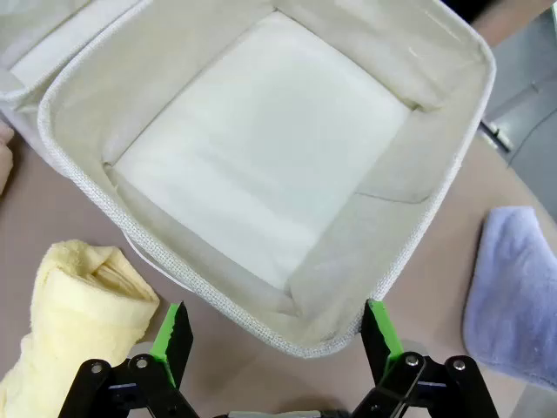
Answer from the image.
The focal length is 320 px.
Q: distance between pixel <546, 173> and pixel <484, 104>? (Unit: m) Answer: 1.907 m
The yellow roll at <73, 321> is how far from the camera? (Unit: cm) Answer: 16.2 cm
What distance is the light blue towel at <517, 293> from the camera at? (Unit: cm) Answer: 21.9 cm
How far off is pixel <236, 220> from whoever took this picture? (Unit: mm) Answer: 266 mm
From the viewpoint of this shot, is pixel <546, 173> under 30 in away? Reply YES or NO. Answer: NO
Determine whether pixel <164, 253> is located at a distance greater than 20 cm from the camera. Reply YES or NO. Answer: NO
